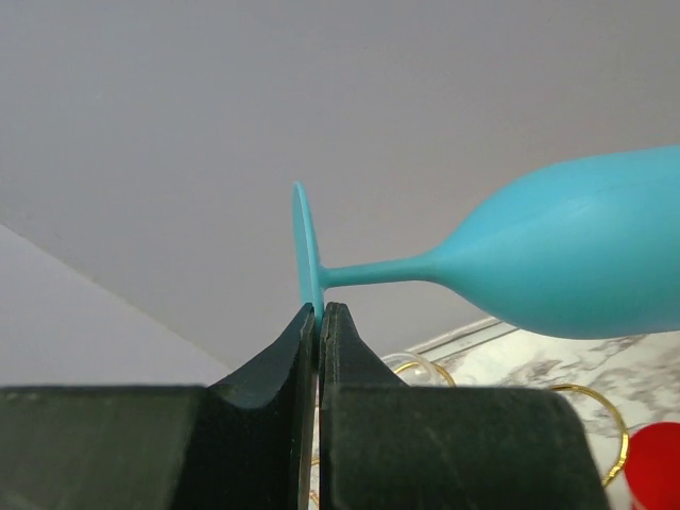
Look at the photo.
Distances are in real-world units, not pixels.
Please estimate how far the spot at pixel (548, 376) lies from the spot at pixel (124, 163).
Going straight from the spot at pixel (548, 376) to the spot at pixel (124, 163) covers 60.3 centimeters.
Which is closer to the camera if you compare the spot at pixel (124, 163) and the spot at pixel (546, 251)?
Comparing how far the spot at pixel (124, 163) and the spot at pixel (546, 251) are from the camera, the nearer is the spot at pixel (546, 251).
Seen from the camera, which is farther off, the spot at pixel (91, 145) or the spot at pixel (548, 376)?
Comparing the spot at pixel (548, 376) and the spot at pixel (91, 145), the more distant object is the spot at pixel (548, 376).
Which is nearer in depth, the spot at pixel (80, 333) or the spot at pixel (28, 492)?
In the comparison between the spot at pixel (80, 333) and the spot at pixel (28, 492), the closer to the camera is the spot at pixel (28, 492).
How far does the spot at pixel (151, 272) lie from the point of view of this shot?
The camera sees the spot at pixel (151, 272) at a depth of 54.4 centimeters.
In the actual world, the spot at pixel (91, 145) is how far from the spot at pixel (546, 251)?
The distance from the spot at pixel (91, 145) to the spot at pixel (546, 251) is 43.6 centimeters.
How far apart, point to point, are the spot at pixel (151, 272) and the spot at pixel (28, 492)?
In the real scene, the spot at pixel (151, 272) and the spot at pixel (28, 492) are separated by 56.5 centimeters, point to point.
